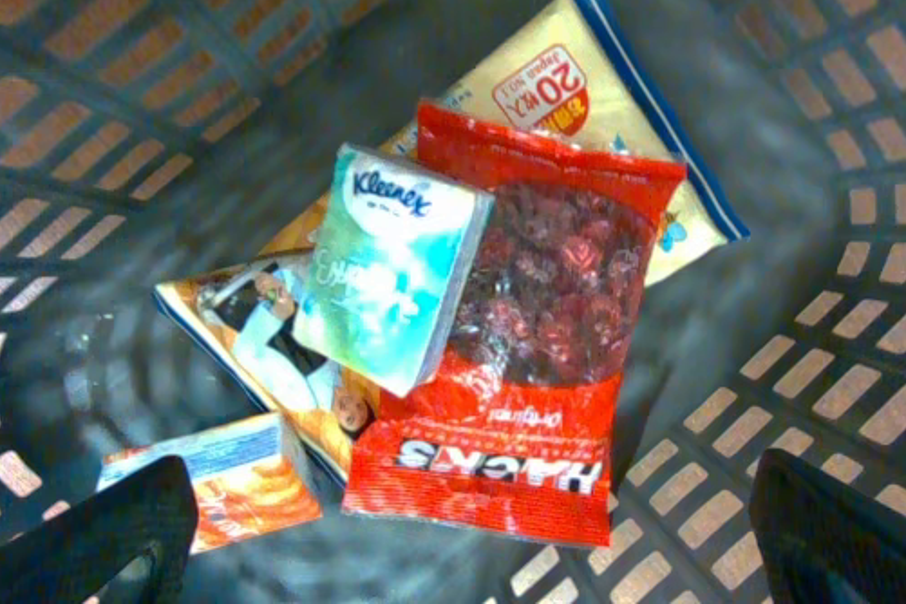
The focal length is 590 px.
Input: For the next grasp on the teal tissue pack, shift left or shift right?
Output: Left
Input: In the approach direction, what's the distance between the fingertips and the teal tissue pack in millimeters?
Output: 108mm
